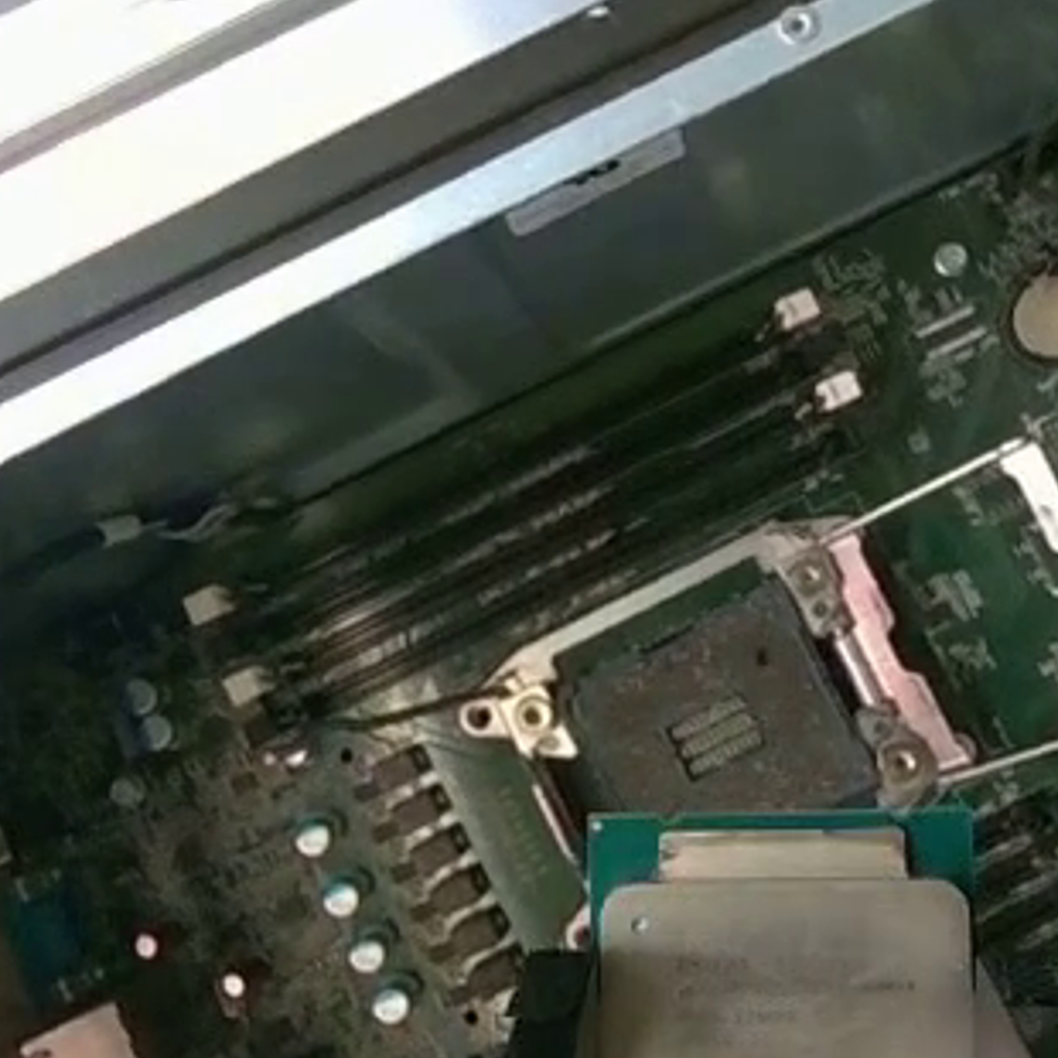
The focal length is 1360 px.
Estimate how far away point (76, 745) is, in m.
0.315
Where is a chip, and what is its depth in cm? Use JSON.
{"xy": [779, 1052], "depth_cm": 15.4}
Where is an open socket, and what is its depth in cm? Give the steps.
Position in the image: (708, 728)
Edge pixels: (569, 797), (895, 633)
Span in pixels = sqrt((895 - 569)**2 + (797 - 633)**2) = 365 px
Actual span ~ 8.3 cm
Depth = focal length * actual span / span in pixels = 1360 * 8.3 / 365 = 30.9 cm
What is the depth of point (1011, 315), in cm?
31.4
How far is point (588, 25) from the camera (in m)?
0.170
